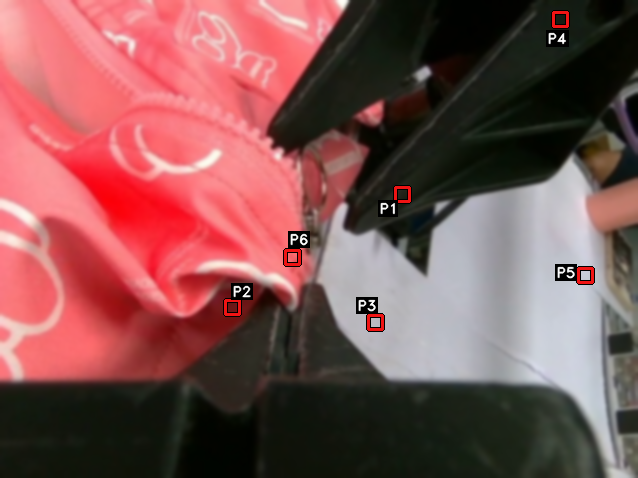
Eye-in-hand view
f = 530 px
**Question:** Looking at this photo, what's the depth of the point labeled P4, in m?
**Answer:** 0.120 m

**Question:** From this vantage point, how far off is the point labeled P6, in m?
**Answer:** 0.124 m

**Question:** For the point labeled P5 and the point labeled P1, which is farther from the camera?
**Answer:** The point labeled P5

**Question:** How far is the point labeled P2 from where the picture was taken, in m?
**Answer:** 0.126 m

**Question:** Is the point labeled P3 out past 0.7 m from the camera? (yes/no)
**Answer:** No

